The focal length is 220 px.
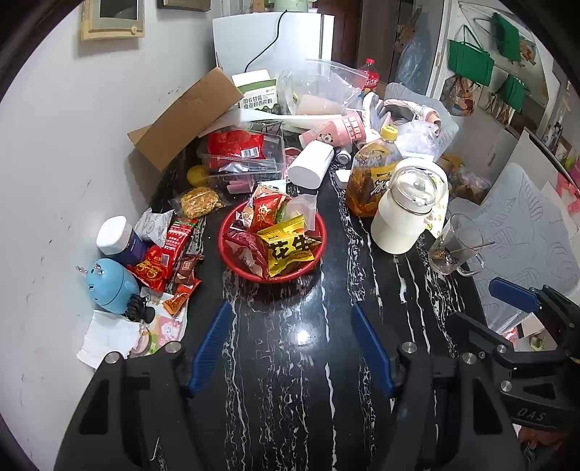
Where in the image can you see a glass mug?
(455, 246)

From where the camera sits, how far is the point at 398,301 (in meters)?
0.356

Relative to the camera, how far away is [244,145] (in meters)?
0.489

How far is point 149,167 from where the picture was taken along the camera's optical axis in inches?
19.30

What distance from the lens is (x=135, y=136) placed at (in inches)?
13.77

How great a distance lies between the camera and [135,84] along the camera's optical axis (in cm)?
33.5

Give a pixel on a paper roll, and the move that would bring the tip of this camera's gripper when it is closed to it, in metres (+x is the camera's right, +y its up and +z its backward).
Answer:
[312,163], offset (0.053, 0.221, -0.350)

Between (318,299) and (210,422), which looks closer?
(210,422)

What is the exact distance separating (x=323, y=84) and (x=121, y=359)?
27.51 inches

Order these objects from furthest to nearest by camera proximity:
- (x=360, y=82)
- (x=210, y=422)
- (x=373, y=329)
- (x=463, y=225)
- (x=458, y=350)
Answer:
1. (x=360, y=82)
2. (x=463, y=225)
3. (x=458, y=350)
4. (x=210, y=422)
5. (x=373, y=329)

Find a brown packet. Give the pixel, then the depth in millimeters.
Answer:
(187,266), 371 millimeters

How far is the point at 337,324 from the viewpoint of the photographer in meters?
0.335

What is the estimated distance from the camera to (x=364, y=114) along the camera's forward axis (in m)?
0.559

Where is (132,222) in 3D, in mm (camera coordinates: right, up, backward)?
(-367, 54, -428)

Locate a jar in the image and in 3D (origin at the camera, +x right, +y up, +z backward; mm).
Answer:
(120, 239), at (-293, 10, -306)

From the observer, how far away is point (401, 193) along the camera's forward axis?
311mm

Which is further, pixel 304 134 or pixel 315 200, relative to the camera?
pixel 304 134

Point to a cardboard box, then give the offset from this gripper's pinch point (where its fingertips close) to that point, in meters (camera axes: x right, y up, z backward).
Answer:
(185,116), offset (-0.197, 0.281, -0.209)

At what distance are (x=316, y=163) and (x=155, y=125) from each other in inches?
14.15

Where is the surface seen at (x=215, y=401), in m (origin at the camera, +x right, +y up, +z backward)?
(-0.109, -0.232, -0.258)

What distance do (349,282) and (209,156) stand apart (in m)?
0.380

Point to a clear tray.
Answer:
[239, 163]

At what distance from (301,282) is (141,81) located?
630 mm
